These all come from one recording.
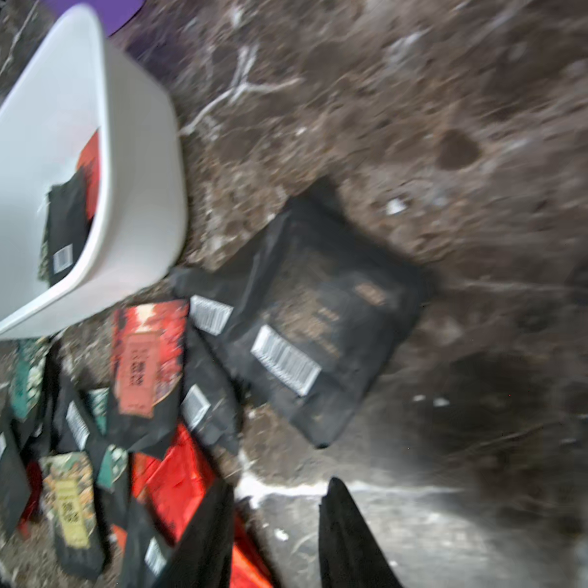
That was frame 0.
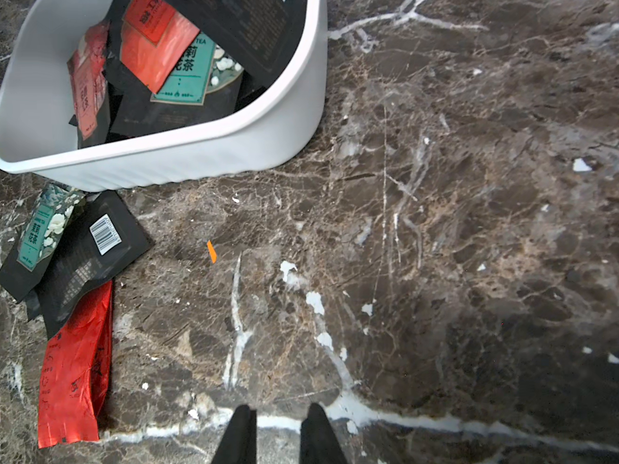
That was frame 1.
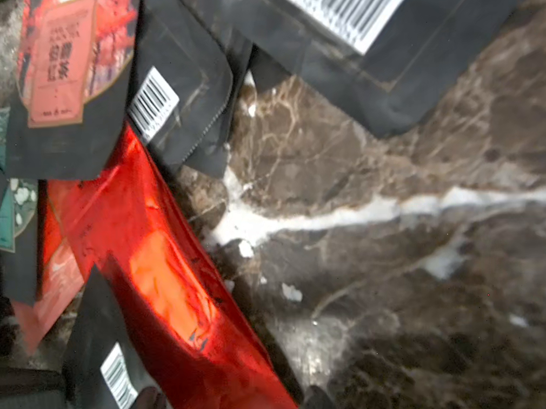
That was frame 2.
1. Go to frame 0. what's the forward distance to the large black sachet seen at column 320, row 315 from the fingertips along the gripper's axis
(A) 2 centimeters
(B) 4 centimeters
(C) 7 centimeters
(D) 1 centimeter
(C)
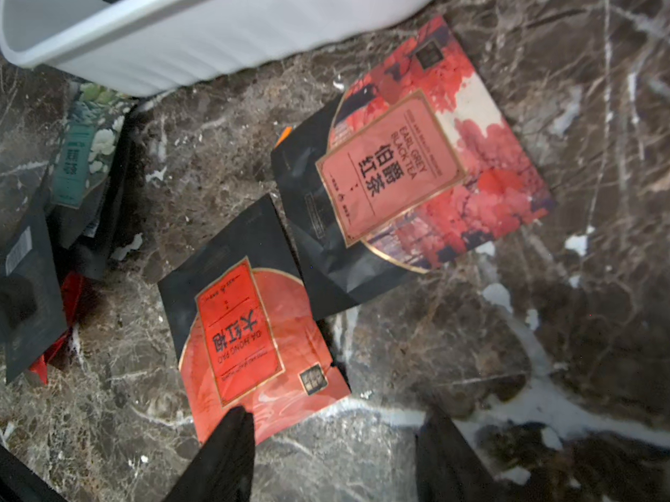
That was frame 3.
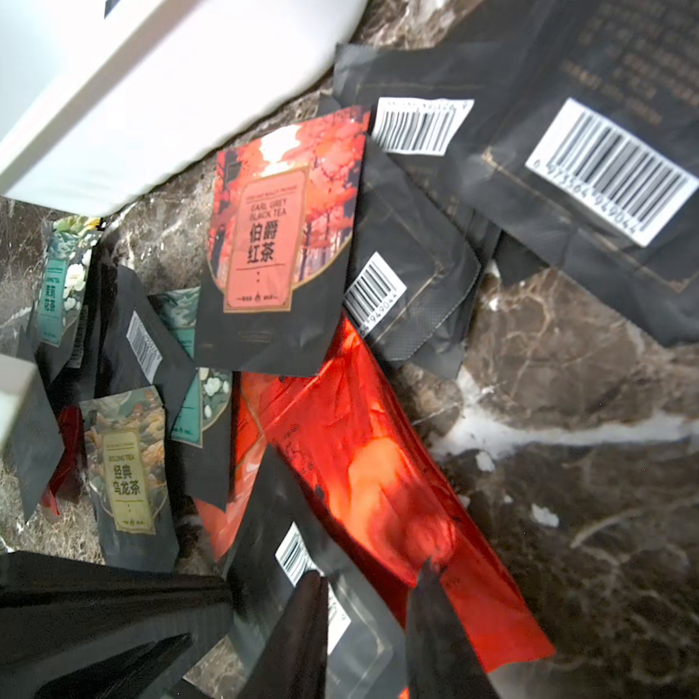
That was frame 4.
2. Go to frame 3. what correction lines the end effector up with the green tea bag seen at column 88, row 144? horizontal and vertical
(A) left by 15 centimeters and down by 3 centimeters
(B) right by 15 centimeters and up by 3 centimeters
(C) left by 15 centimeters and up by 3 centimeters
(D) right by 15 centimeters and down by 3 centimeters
(C)
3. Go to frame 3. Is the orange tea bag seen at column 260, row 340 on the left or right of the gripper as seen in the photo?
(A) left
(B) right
(A)
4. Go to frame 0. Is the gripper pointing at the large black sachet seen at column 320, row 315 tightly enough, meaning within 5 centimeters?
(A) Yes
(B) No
(A)
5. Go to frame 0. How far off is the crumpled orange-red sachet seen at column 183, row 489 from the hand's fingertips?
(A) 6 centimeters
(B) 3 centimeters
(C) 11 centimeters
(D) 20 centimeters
(C)
